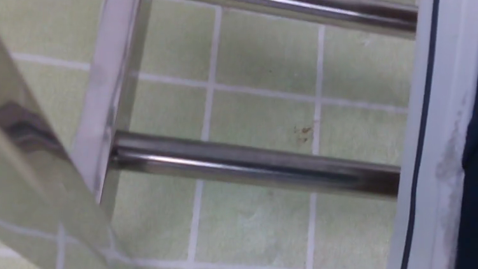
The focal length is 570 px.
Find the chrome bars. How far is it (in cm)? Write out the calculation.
Location: (254, 166)
Edge pixels: (252, 183), (256, 148)
Size in pixels = sqrt((256 - 252)^2 + (183 - 148)^2) = 35 px
Physical size ≈ 1.1 cm
Depth = focal length * physical size / size in pixels = 570 * 1.1 / 35 = 17.9 cm
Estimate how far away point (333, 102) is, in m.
0.263
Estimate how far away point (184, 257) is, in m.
0.229
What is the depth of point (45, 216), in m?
0.109
